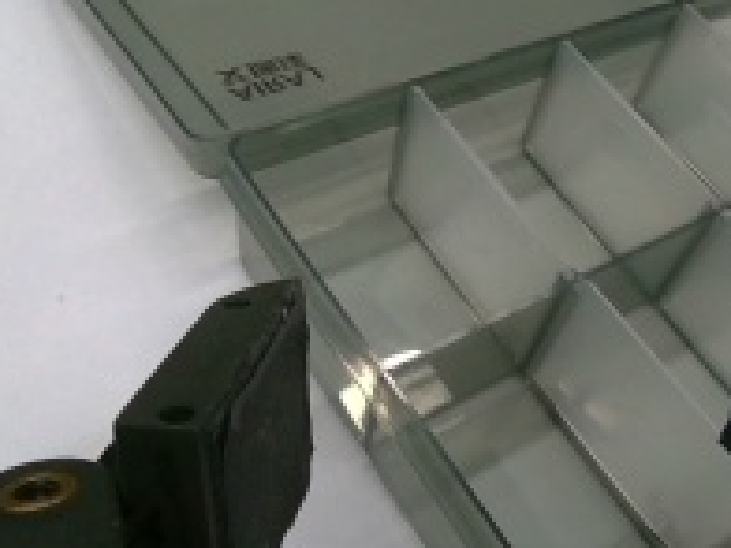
Estimate the camera's range to the spot at pixel (165, 42). [metres] -> 0.254 m.
Which is further off, the spot at pixel (151, 274) or the spot at pixel (658, 501)? -> The spot at pixel (151, 274).
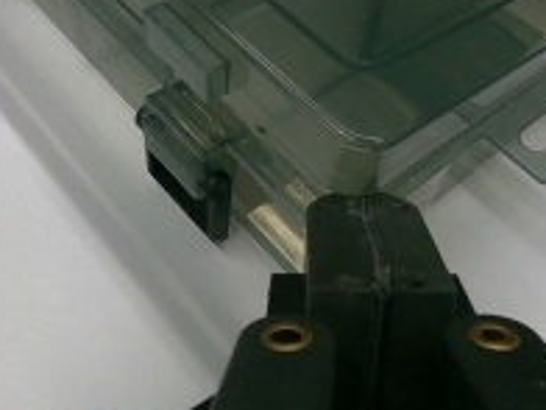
Estimate the camera's range to the spot at pixel (96, 316). [metres] -> 0.137 m.
Which is further off, the spot at pixel (34, 40) or the spot at pixel (162, 93)? -> The spot at pixel (34, 40).
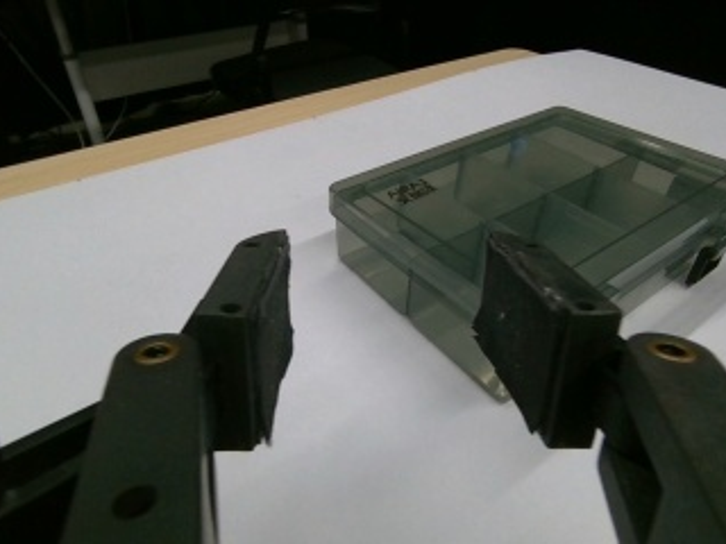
Estimate the camera's range to the spot at pixel (645, 386). [metres] -> 0.067 m.
Which is further off, the spot at pixel (60, 207) or the spot at pixel (665, 499)? -> The spot at pixel (60, 207).
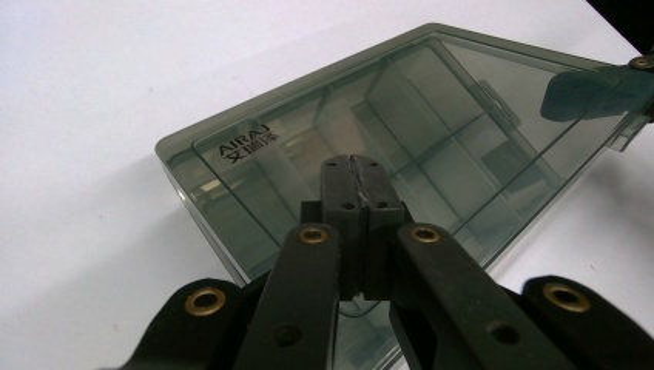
Estimate the camera's range to the spot at pixel (313, 105). [metres] -> 0.215 m.
Which is further off, the spot at pixel (148, 198) or the spot at pixel (548, 282)? -> The spot at pixel (148, 198).
